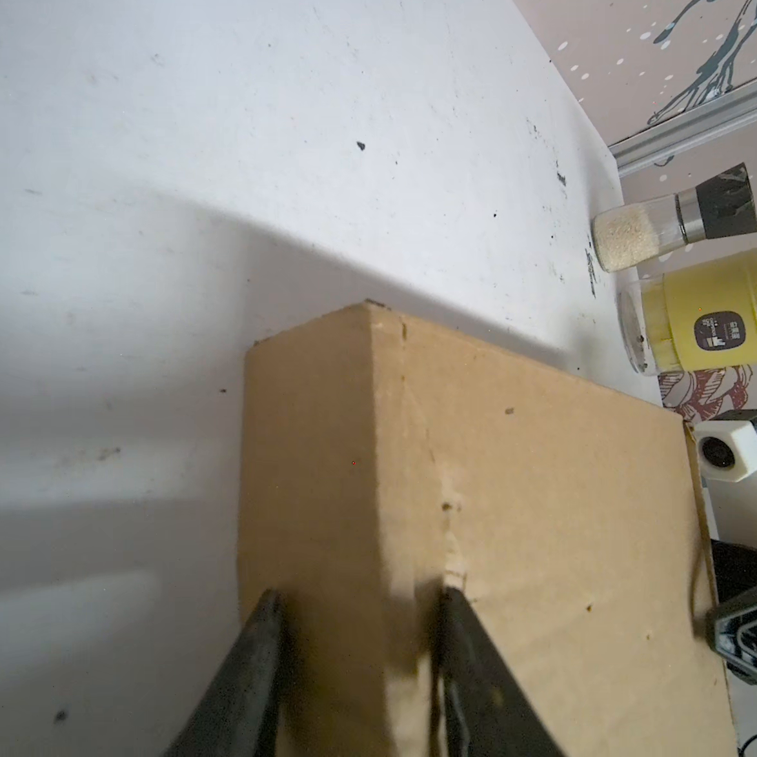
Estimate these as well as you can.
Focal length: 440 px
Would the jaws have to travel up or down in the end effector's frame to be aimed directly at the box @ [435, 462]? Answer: Up.
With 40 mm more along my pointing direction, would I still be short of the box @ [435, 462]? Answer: Nope.
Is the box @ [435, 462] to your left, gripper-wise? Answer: Nope.
